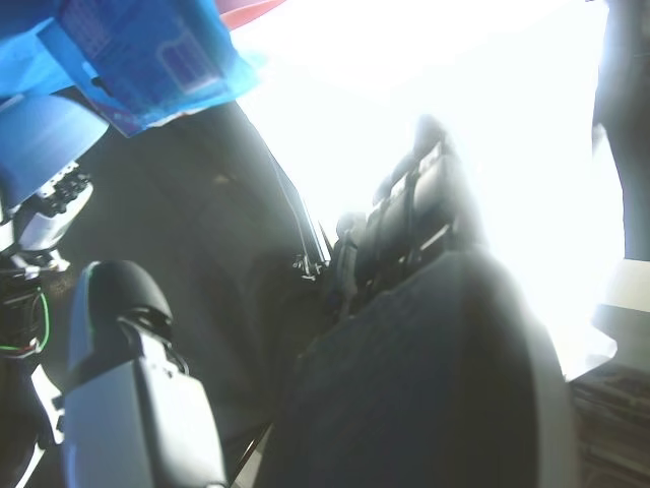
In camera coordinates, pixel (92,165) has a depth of 758 millimeters.
